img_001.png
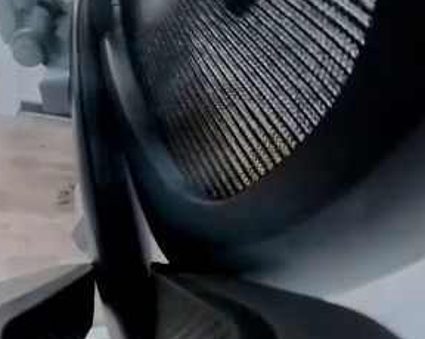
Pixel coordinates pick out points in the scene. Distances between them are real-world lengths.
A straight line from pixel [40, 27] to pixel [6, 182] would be 96.7 centimeters long.
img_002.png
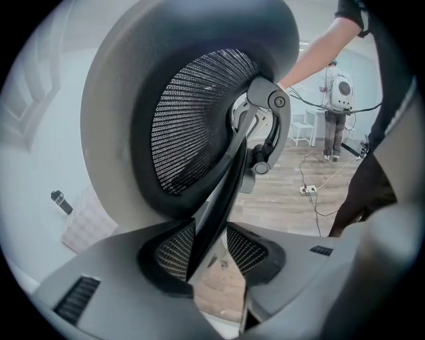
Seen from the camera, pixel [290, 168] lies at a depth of 135.2 centimeters.
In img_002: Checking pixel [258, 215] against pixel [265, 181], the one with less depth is pixel [258, 215].
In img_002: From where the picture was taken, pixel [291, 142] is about 188.7 centimeters away.
